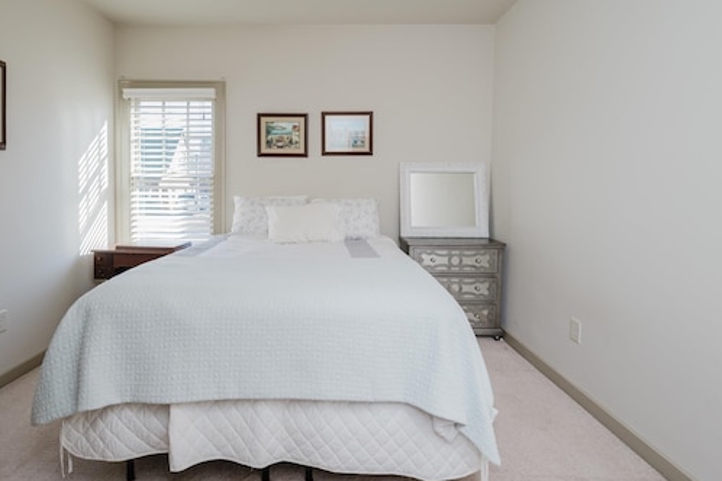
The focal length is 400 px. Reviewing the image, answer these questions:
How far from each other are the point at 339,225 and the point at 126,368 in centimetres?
182

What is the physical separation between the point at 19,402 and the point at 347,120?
2912 millimetres

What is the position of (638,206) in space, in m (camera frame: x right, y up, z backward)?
(1.24, 0.16, -1.93)

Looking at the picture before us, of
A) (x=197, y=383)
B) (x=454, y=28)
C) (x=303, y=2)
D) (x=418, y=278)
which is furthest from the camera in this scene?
(x=454, y=28)

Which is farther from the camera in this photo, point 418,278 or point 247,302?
point 418,278

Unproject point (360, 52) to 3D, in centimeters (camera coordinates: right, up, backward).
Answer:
(-2, 163, -335)

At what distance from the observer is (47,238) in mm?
2472

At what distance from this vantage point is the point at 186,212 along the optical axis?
3.40 metres

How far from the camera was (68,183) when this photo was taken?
105 inches

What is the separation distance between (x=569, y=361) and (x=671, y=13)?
5.88 feet

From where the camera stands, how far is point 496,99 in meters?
3.43

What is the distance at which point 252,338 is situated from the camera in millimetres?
1441

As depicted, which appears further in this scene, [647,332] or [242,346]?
[647,332]

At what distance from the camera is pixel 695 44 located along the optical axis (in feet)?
5.36

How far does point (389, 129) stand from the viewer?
3466 millimetres

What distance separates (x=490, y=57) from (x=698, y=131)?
7.12 feet

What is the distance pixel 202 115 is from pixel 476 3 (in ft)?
7.83

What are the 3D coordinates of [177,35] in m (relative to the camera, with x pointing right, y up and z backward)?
(-1.59, 1.77, -3.19)

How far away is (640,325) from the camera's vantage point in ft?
6.38

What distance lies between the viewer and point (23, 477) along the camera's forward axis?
151cm

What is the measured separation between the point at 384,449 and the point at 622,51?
2.09m

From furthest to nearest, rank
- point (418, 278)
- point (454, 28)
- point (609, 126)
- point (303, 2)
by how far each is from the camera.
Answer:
point (454, 28)
point (303, 2)
point (609, 126)
point (418, 278)

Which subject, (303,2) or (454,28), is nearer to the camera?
(303,2)
